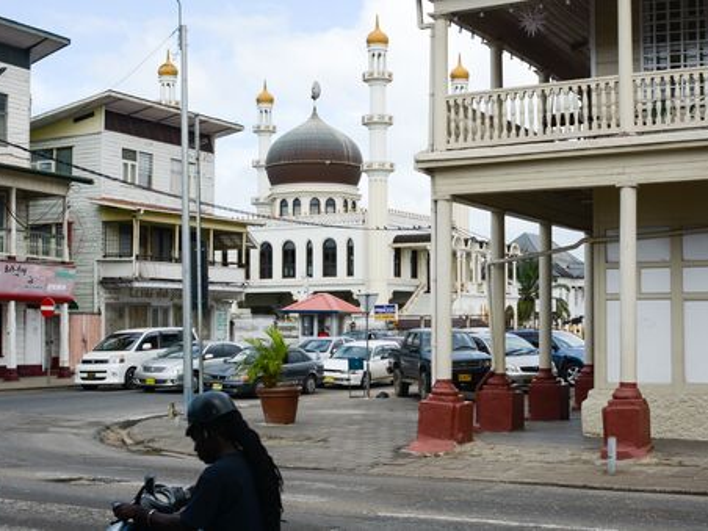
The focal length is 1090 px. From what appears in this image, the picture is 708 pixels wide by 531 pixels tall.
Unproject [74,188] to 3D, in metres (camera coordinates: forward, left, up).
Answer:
(45.06, 11.48, 3.15)

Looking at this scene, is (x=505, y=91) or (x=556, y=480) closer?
(x=556, y=480)

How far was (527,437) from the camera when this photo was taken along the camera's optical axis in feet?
57.1

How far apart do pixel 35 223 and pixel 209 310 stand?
10.9 m

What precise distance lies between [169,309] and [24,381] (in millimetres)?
11169

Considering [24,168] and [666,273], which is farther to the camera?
[24,168]

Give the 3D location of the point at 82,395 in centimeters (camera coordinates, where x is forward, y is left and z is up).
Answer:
(3060, 758, -363)

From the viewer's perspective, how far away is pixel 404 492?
12.5 m

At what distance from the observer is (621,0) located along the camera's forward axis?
15.4 metres

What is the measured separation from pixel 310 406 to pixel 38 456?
1063 centimetres

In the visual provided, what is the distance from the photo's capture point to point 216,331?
51030 mm

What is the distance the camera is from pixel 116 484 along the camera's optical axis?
13.0 metres

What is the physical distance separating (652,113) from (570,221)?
543 centimetres

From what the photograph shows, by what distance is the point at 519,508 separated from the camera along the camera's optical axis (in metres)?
11.3

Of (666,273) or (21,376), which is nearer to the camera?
(666,273)

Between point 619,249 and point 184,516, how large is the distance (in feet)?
42.5

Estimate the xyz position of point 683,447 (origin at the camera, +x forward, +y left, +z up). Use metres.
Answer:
(15.73, -4.81, -2.65)

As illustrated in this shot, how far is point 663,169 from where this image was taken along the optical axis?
15319 millimetres

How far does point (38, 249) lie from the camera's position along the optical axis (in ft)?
128

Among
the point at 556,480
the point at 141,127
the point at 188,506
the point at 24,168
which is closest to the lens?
the point at 188,506

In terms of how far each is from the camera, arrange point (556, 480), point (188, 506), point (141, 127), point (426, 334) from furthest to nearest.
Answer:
point (141, 127), point (426, 334), point (556, 480), point (188, 506)

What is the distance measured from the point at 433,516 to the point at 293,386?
10643 millimetres

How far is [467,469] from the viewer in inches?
575
